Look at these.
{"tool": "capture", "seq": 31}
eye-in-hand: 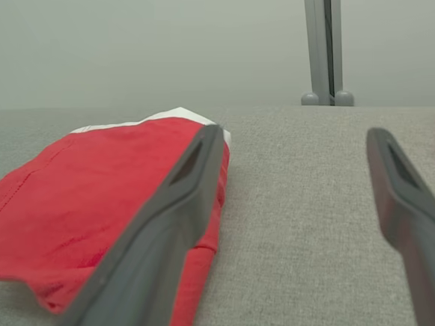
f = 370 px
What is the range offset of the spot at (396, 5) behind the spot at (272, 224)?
287 millimeters

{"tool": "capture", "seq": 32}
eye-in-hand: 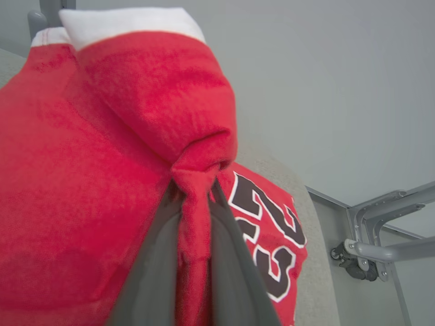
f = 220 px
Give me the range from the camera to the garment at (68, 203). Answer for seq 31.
270 millimeters

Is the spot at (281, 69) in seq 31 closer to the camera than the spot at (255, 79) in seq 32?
nope

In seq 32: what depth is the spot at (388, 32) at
407 millimeters

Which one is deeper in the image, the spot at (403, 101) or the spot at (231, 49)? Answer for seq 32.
the spot at (403, 101)

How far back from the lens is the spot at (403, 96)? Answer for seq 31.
671 millimeters

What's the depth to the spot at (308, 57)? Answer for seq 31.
687 millimeters

